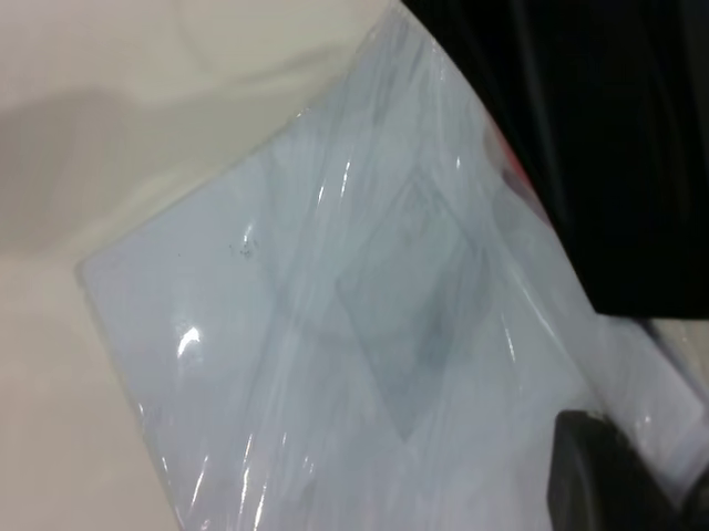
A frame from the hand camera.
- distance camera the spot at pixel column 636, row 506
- 89 mm
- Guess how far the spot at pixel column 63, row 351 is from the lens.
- 345 mm
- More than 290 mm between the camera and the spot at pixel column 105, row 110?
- yes
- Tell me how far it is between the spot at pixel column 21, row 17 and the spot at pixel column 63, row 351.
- 270 mm
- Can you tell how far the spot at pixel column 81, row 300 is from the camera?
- 356 mm
